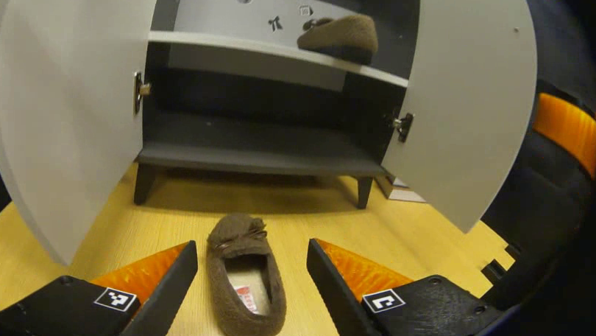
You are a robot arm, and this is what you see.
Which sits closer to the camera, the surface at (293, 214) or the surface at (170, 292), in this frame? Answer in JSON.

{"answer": "surface at (170, 292)"}

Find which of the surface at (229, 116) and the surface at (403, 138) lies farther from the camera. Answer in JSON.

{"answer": "surface at (229, 116)"}

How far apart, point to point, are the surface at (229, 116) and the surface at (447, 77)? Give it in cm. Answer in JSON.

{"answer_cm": 52.4}

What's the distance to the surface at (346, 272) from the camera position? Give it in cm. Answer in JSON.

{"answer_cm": 11.3}

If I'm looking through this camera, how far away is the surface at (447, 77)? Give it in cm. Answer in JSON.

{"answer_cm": 31.8}

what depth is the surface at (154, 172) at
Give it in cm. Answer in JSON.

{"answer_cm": 37.3}

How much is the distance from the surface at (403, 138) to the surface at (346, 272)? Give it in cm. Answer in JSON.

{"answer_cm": 38.8}

